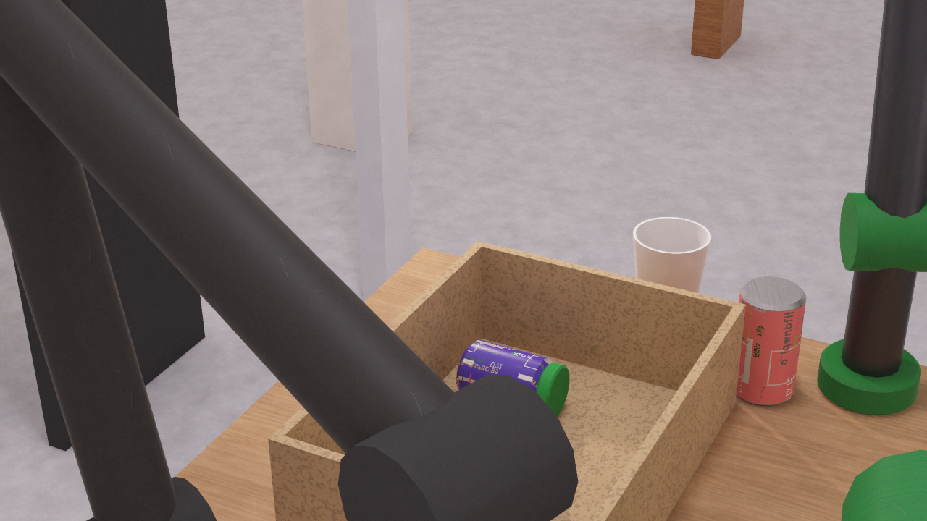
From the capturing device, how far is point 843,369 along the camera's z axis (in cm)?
143.0

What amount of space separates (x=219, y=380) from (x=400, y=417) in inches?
95.51

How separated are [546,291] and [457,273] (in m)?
0.101

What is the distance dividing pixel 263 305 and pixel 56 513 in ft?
6.852

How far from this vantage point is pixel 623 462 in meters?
1.349

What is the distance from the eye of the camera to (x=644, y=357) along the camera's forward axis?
57.29 inches

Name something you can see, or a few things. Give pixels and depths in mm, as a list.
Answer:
- can (770, 340): 1390 mm

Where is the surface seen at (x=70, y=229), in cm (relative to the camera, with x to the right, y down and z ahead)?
(-27.5, -2.2, 97.0)

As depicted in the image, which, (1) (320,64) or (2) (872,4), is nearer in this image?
(1) (320,64)

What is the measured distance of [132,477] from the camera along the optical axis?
1.025 metres

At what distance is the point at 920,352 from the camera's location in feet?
10.243

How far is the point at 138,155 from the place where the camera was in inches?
31.47

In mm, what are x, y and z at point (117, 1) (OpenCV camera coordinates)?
(-667, -501, 2669)

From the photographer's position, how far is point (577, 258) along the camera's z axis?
3.511 metres

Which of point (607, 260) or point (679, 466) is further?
point (607, 260)

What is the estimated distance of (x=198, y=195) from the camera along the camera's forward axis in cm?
77.7

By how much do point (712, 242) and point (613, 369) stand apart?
7.095 feet

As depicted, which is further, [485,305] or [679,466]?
[485,305]
